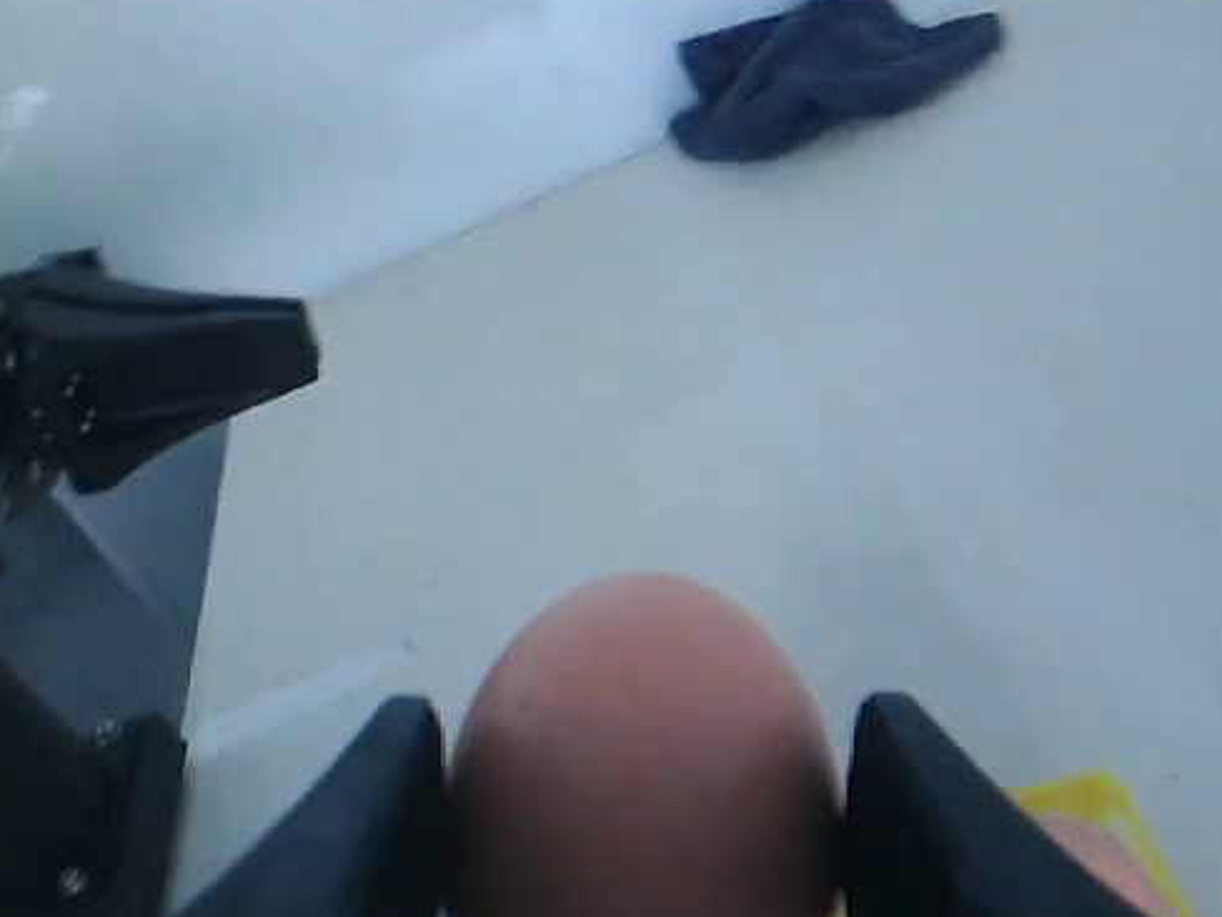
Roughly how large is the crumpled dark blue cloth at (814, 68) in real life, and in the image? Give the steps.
Actual size ≈ 19.6 cm
Endpoints: (672, 119), (967, 15)
Size in pixels = sqrt((967 - 672)^2 + (119 - 15)^2) = 313 px
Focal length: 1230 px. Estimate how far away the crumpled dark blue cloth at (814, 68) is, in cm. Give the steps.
Depth = focal length * actual size / size in pixels = 1230 * 19.6 / 313 = 77.0 cm
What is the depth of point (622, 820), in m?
0.093
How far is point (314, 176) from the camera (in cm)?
80.0
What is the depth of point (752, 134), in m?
0.752
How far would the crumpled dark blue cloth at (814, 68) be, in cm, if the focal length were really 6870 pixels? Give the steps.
Depth = focal length * actual size / size in pixels = 6870 * 19.6 / 313 = 430.2 cm
